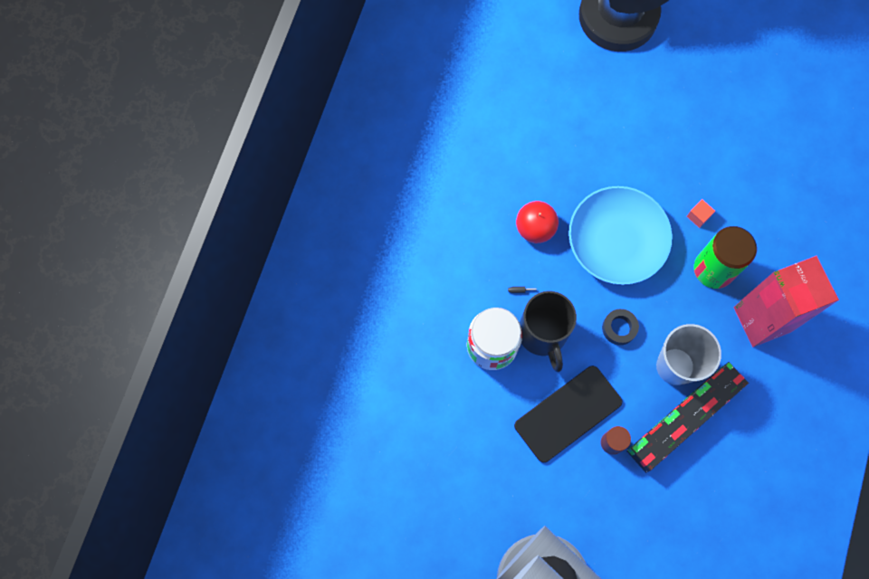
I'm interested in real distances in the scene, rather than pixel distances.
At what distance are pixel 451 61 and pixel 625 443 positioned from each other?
2.268 feet

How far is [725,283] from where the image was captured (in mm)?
1662

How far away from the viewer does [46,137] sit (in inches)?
99.36

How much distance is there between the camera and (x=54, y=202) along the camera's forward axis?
8.143 ft

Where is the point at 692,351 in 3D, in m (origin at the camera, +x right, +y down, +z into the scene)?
(0.395, 0.095, 1.639)

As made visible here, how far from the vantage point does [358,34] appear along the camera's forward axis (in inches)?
70.88

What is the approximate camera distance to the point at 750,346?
5.474 feet

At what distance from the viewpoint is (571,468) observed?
1.61 metres

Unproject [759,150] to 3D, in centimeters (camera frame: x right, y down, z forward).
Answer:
(53.3, -22.7, 175.5)

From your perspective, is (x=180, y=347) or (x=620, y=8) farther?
(x=620, y=8)

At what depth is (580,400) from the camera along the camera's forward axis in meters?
1.63

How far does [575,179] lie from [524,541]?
582mm

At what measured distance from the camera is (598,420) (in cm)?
162.7

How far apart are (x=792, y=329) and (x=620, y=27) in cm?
56.5

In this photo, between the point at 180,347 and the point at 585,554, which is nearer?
the point at 180,347

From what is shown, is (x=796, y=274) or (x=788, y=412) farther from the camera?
(x=788, y=412)

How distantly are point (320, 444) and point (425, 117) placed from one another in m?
0.56
